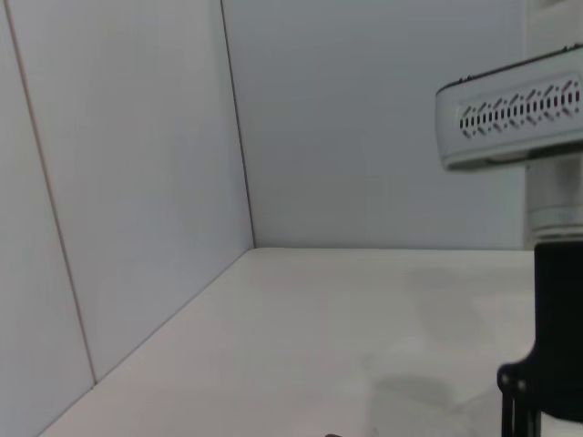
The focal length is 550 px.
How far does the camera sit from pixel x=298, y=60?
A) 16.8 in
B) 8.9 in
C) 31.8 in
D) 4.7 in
C)
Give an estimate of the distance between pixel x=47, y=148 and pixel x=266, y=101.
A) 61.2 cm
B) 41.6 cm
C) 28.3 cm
B)
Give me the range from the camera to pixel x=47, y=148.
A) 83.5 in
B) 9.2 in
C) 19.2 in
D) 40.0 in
C)
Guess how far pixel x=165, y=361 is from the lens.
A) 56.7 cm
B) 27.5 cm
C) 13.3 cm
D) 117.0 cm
A)
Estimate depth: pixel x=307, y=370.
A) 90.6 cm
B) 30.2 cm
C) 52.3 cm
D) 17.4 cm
C)
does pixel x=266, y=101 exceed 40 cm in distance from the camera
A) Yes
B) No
A)
